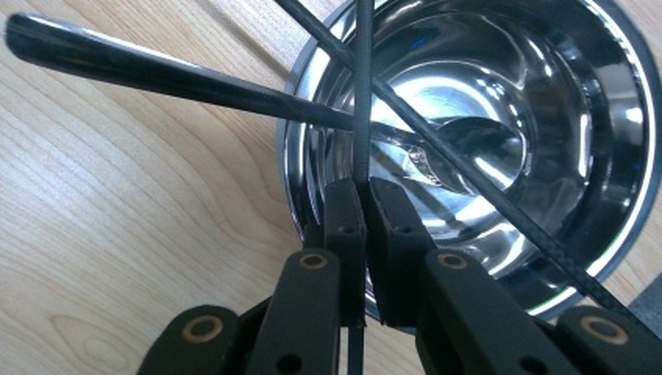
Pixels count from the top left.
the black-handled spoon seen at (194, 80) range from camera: 3.5 inches.
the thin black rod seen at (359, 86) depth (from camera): 3.3 inches.
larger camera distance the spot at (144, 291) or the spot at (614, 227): The spot at (144, 291).
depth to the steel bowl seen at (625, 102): 4.9 inches.
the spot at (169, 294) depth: 6.7 inches.
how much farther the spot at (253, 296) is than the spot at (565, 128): 1.2 inches.
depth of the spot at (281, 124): 6.3 inches.
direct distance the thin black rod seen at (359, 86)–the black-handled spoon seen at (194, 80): 1.7 inches.
